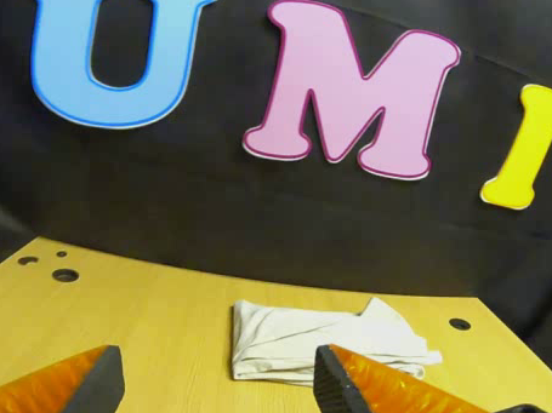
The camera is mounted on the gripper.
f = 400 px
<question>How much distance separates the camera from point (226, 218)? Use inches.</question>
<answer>About 28.6 inches.</answer>
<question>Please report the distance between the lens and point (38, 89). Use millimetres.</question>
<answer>Roughly 564 millimetres.</answer>
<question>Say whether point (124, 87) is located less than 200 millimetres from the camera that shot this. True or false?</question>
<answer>False</answer>
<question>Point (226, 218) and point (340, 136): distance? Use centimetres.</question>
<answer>I'd say 27.2 centimetres.</answer>
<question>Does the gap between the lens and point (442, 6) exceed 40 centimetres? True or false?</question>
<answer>True</answer>
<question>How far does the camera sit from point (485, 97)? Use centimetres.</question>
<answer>Somewhere near 64.9 centimetres.</answer>
